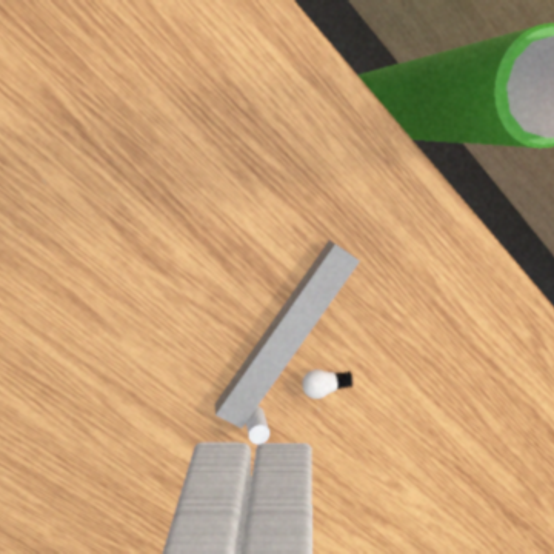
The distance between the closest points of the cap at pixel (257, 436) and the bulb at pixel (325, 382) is 37 mm.
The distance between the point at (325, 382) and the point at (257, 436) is 65 mm.
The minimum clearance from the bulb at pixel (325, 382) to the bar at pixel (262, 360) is 22 mm.
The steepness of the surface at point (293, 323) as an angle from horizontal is 1°.
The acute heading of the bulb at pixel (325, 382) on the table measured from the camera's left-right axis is 3°.
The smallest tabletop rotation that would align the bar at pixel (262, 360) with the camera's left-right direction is 55°.
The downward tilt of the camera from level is 72°.
